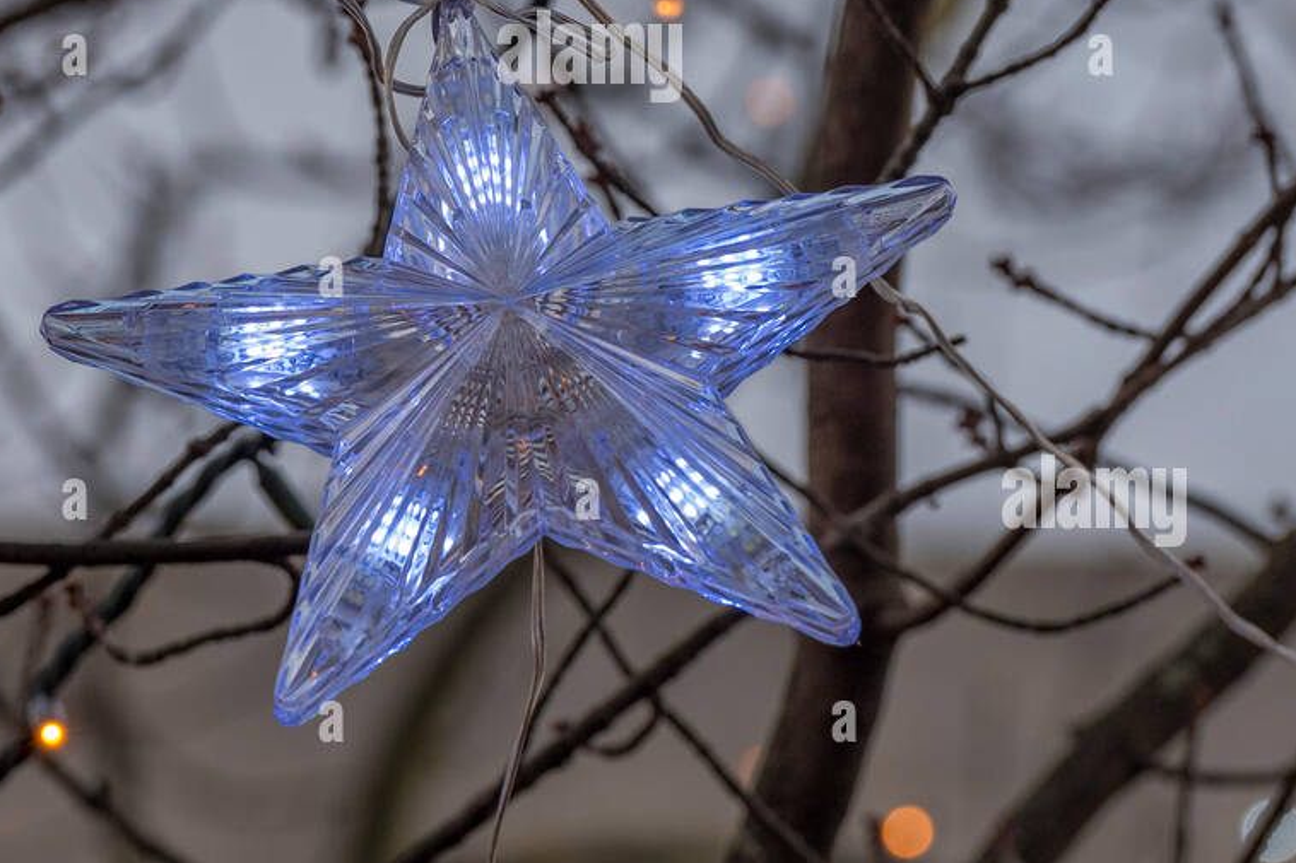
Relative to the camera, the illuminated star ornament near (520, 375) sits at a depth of 679 millimetres.
